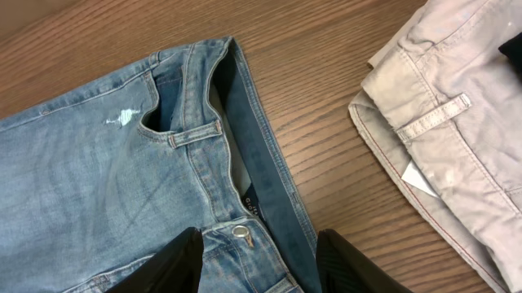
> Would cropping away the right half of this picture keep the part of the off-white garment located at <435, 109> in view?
no
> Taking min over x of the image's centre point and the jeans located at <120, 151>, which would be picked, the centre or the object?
the object
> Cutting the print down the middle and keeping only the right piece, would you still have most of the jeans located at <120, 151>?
no
